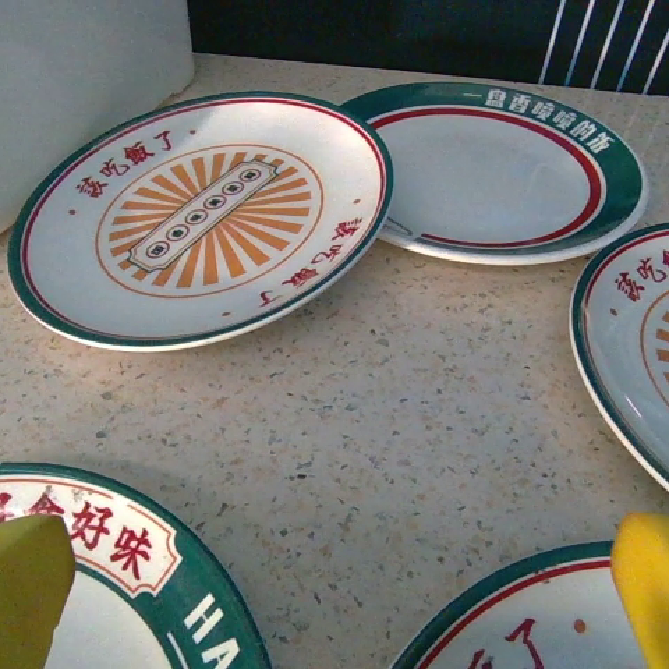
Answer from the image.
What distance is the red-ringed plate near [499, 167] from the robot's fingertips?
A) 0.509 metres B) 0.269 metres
B)
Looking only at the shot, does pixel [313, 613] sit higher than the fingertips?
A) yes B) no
B)
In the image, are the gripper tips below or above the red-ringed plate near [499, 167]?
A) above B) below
B)
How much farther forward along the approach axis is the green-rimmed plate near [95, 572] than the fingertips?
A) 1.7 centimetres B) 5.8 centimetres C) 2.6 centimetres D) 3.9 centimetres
D)
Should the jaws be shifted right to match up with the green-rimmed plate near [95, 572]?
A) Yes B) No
B)
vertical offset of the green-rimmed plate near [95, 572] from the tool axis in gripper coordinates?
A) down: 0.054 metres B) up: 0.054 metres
A)
